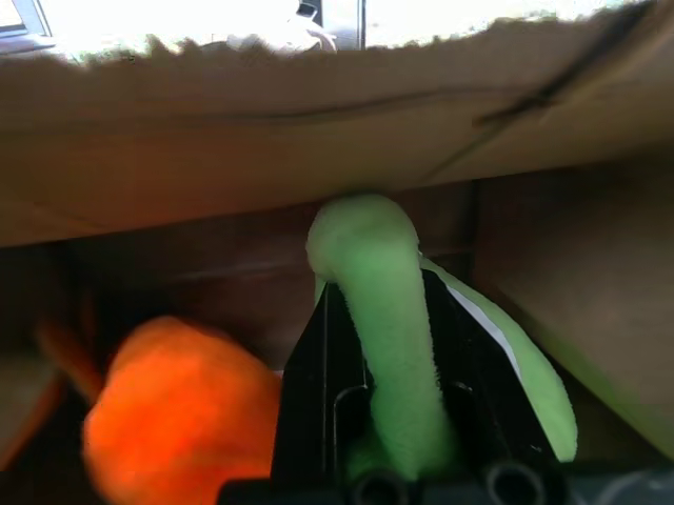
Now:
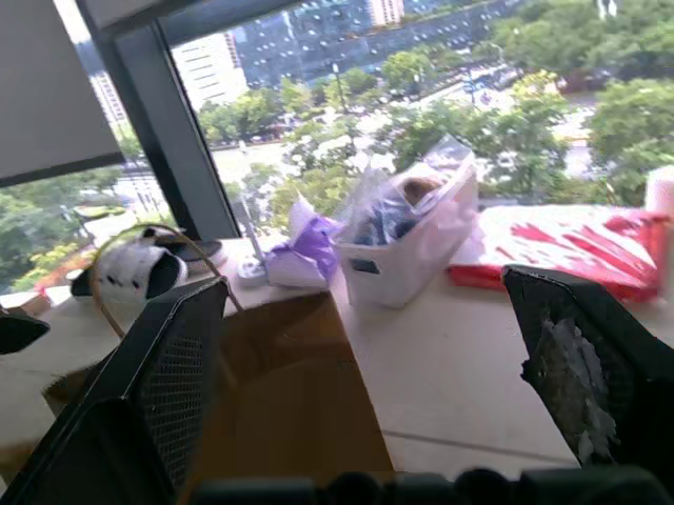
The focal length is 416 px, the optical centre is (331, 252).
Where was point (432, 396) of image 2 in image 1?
out of view
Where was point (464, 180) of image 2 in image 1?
out of view
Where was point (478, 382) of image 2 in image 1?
out of view
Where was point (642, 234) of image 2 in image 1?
out of view
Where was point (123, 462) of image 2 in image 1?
on the gripper
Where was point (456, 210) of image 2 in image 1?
out of view
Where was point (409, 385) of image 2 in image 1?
out of view
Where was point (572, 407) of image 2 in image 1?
on the gripper
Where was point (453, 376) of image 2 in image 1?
out of view
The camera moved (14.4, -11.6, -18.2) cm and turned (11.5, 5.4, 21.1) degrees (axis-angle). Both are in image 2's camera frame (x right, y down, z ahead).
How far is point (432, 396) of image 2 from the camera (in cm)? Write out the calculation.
Same point in image 1: out of view, so can't triangulate
Depth ~ 36.7 cm
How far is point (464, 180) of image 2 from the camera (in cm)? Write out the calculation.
Same point in image 1: out of view, so can't triangulate
Depth ~ 57.4 cm
